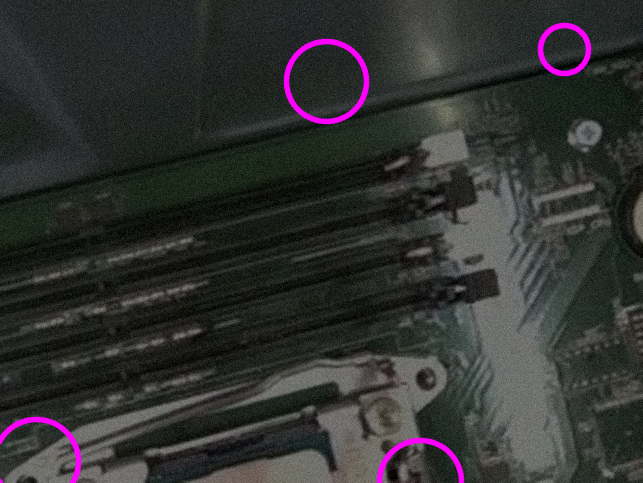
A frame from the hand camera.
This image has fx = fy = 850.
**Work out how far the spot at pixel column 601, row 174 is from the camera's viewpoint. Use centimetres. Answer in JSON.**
{"result_cm": 21.1}

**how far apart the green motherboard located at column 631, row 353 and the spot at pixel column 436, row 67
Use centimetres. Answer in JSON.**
{"result_cm": 8.8}

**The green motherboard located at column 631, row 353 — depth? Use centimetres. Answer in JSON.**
{"result_cm": 21.0}

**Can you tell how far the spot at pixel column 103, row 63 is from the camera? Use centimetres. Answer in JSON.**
{"result_cm": 11.6}

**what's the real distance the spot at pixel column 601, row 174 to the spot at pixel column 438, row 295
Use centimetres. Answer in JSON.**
{"result_cm": 5.2}

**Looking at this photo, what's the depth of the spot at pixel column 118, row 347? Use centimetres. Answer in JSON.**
{"result_cm": 18.8}

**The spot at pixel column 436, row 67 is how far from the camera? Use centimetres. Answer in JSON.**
{"result_cm": 17.7}

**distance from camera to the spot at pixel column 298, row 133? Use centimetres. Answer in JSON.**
{"result_cm": 19.8}

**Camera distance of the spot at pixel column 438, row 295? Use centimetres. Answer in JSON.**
{"result_cm": 19.6}

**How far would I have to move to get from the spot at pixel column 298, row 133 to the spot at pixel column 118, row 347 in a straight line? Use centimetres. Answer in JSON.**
{"result_cm": 6.4}

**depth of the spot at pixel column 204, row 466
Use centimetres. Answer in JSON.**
{"result_cm": 18.6}

